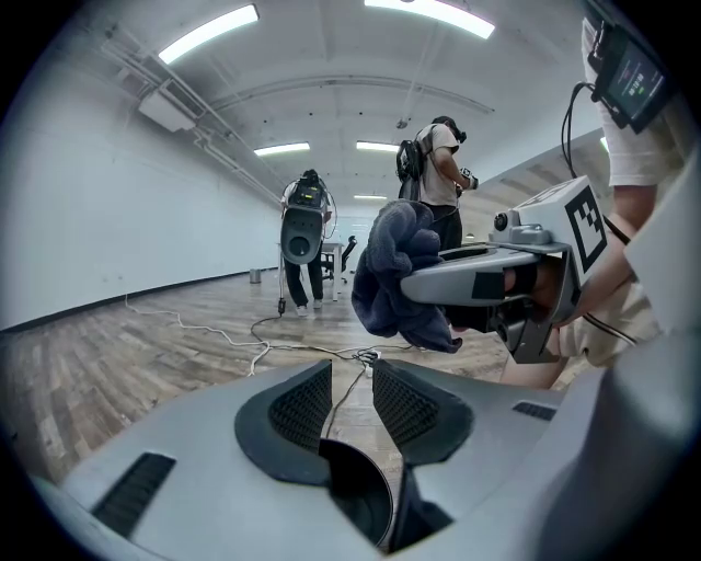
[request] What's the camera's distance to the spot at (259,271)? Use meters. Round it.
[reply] ~3.6 metres
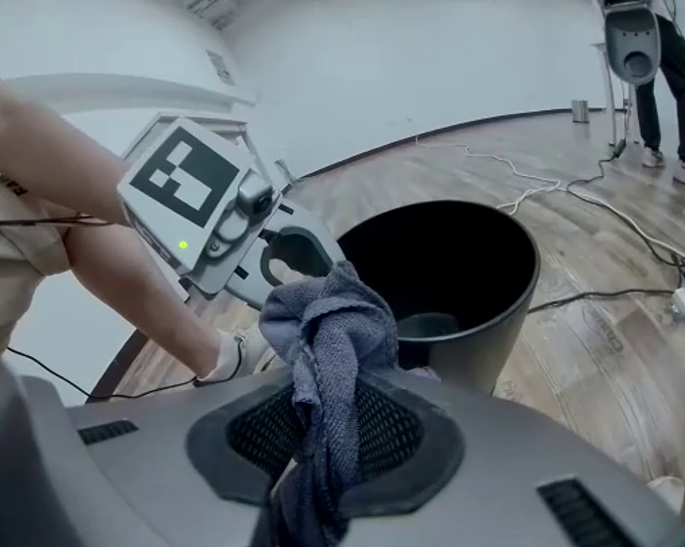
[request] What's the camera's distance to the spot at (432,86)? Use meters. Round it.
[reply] ~2.3 metres
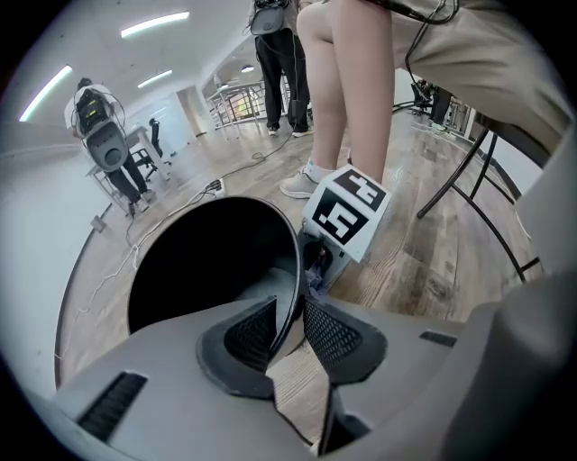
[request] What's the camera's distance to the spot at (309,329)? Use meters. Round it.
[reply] ~0.1 metres
